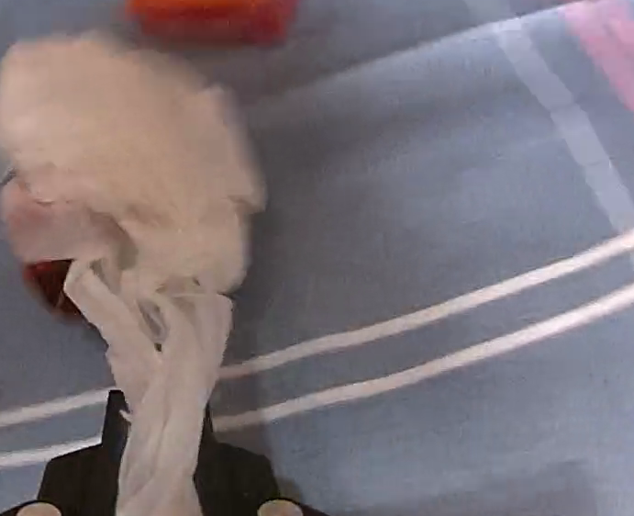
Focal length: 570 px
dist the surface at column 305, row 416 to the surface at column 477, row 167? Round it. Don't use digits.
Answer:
Eight centimetres
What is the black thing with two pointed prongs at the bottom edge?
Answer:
It looks like the gripper that the camera is mounted on.
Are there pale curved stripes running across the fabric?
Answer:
Yes, two pale stripes curve across the blue-grey fabric.
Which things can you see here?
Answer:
I can see a crumpled whitish bag-like bundle, a black gripper, a blurry orange-red object at the top, a dark red item partly hidden at the left, and a blue-grey cloth with white and pink markings.
